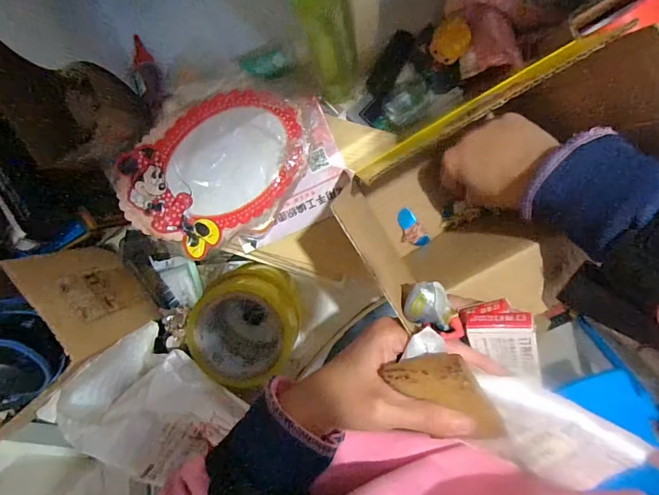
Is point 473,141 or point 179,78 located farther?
point 179,78

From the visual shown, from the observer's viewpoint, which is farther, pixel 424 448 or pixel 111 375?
pixel 111 375

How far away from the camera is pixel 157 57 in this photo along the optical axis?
1.384 feet

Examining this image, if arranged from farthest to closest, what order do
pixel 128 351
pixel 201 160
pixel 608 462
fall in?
1. pixel 128 351
2. pixel 201 160
3. pixel 608 462

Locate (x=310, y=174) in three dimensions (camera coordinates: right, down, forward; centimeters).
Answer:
(-1.8, -7.2, 40.3)

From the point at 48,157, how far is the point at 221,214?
0.162 m

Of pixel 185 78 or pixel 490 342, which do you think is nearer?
pixel 490 342

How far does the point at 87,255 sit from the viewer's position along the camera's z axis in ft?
1.365

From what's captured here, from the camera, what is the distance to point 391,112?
403 mm

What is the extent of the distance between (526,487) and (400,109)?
0.329 m

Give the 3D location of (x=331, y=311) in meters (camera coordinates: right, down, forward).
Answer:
(0.002, 0.071, 0.451)

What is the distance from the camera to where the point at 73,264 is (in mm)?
394

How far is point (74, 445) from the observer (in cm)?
35.9

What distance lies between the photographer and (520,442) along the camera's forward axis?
26.6 centimetres

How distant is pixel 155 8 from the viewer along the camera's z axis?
40.8 cm

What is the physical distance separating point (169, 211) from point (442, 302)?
275 millimetres

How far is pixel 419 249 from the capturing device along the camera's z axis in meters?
0.410

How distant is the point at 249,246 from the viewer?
416 millimetres

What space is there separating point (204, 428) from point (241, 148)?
286 mm

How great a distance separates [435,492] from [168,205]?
0.329m

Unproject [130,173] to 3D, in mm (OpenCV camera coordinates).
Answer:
(-189, -70, 389)

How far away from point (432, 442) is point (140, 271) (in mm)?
341

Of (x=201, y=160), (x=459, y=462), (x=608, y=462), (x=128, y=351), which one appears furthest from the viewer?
(x=128, y=351)
